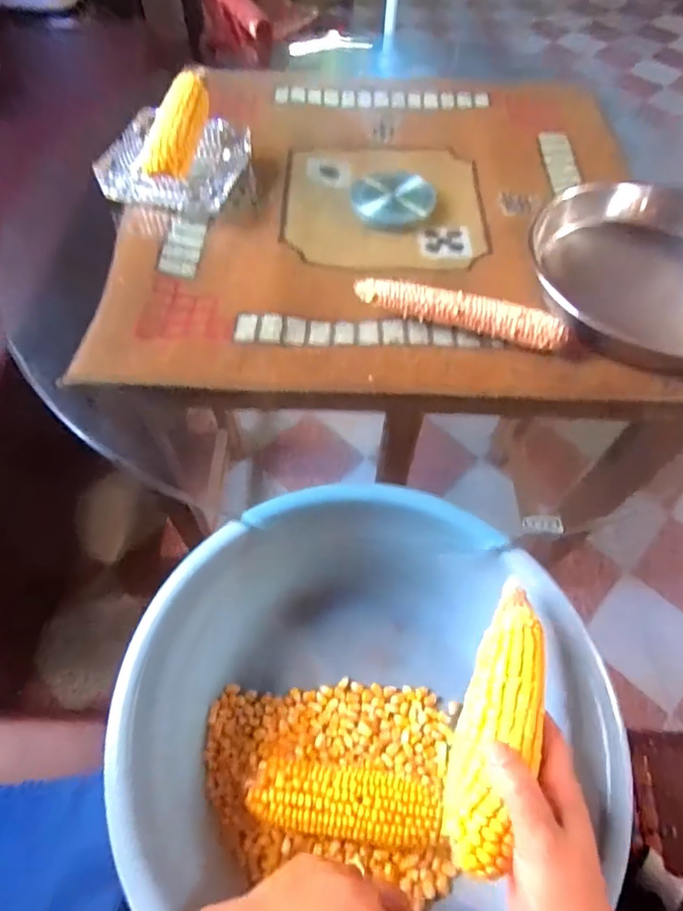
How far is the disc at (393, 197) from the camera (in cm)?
67.4
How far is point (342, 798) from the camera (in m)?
0.378
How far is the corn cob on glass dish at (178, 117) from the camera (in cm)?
62.4
